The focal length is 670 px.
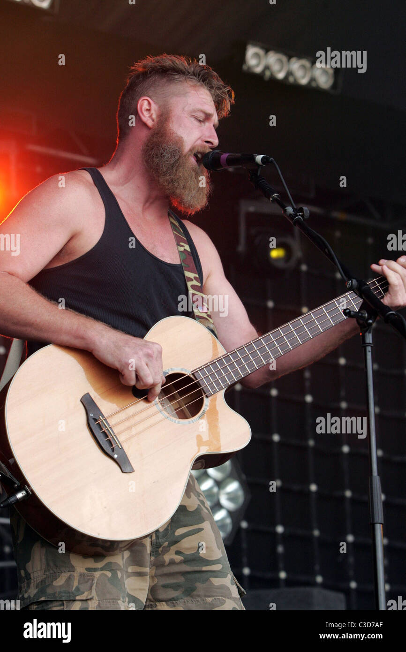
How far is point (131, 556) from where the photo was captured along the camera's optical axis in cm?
231

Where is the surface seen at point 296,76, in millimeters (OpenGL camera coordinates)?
(676, 1809, -4844)

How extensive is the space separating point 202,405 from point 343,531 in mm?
4185

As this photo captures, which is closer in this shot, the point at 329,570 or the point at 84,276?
the point at 84,276

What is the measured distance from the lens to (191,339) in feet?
8.33

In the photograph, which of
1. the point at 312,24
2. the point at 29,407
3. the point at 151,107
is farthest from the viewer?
the point at 312,24

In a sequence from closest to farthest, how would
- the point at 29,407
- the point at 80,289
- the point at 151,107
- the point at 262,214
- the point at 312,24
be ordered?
the point at 29,407 → the point at 80,289 → the point at 151,107 → the point at 312,24 → the point at 262,214

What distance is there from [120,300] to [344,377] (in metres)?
4.28

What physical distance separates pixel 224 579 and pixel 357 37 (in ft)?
12.3

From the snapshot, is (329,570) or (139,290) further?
(329,570)

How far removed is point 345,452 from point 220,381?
409 cm

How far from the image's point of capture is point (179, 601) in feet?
7.77

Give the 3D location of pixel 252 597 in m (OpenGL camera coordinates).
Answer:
(0.35, -1.92, -4.71)

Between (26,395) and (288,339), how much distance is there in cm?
110

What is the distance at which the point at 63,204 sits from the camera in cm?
247

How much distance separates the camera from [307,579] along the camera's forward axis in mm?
5777

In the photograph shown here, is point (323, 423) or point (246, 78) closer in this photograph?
point (246, 78)

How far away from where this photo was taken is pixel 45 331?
2.25 metres

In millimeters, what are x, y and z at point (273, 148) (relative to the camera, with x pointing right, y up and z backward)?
(545, 1379, -5184)

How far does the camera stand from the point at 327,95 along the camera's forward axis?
16.4 feet

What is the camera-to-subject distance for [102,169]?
288cm

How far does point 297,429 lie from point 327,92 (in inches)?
115

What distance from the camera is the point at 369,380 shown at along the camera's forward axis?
2.15m
